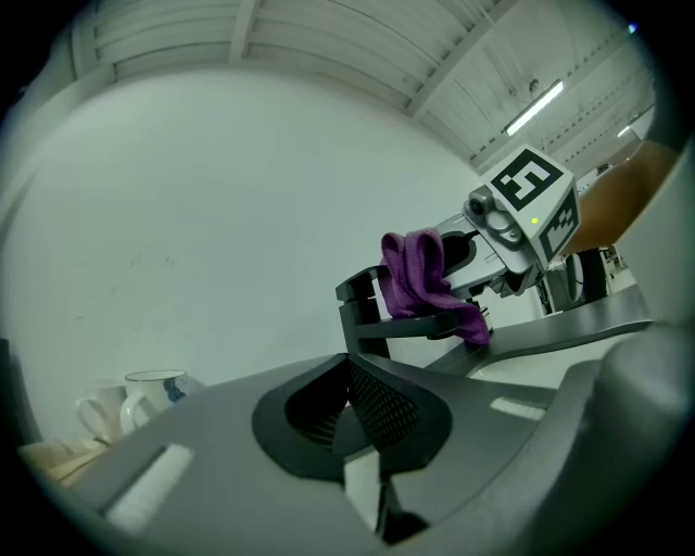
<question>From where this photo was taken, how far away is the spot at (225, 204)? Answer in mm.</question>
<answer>Approx. 240 mm.</answer>
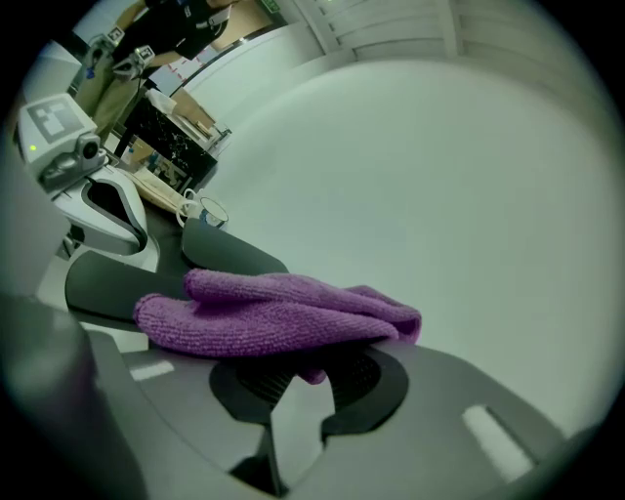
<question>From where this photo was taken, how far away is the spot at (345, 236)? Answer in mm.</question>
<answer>Approx. 167 mm.</answer>
